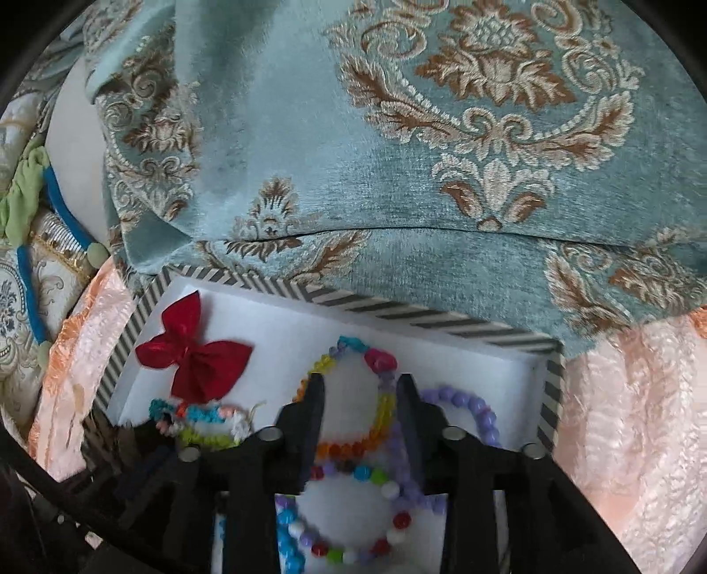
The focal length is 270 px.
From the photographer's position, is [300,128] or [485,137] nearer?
[485,137]

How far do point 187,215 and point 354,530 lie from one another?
0.322 m

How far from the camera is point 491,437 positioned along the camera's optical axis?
119 millimetres

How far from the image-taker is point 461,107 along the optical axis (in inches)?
4.82

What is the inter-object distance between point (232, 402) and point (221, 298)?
0.319 feet

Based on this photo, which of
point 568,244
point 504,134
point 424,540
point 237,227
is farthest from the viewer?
point 237,227

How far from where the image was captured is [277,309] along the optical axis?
19.8 cm

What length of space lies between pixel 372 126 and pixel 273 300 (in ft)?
0.463

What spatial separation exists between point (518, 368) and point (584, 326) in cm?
5.4

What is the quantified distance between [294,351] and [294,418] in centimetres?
9.2

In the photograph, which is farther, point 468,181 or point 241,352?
point 241,352

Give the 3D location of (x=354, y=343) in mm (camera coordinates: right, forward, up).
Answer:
(-1, 168, -18)

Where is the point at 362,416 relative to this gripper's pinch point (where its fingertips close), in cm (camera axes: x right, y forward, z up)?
(0.2, 1.8, -2.2)

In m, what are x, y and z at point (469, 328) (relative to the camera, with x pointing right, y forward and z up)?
(0.058, 0.131, -0.008)

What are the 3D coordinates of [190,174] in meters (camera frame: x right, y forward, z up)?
(-0.171, 0.216, 0.144)

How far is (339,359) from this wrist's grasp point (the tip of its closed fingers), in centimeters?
4.1

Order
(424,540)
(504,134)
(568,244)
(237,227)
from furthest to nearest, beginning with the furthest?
(237,227) → (568,244) → (504,134) → (424,540)

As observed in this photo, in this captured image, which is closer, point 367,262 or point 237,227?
point 367,262

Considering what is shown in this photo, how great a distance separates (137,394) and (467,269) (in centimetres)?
31.0

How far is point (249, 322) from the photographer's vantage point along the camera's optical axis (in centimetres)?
20.2

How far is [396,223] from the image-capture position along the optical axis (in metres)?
0.181

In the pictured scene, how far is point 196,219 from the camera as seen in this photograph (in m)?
0.248

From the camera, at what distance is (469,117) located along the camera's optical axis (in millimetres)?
125

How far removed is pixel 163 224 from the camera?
257 millimetres

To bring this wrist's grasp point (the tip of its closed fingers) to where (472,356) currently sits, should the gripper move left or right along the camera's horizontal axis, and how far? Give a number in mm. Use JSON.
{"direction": "right", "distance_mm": 66}

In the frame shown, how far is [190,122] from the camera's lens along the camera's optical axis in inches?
6.24

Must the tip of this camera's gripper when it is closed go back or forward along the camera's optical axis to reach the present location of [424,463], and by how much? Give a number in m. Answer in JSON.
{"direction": "back", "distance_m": 0.057}
